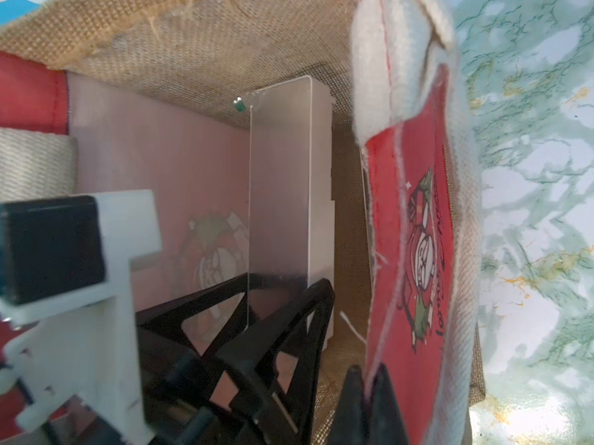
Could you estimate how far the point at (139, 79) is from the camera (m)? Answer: 0.201 m from the camera.
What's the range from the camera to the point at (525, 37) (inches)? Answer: 10.5 in, roughly.
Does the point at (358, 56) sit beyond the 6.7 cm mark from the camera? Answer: Yes
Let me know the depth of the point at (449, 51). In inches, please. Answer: 3.3 in from the camera.
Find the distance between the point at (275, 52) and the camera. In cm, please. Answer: About 18.6 cm from the camera.
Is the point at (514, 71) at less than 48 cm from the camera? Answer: Yes
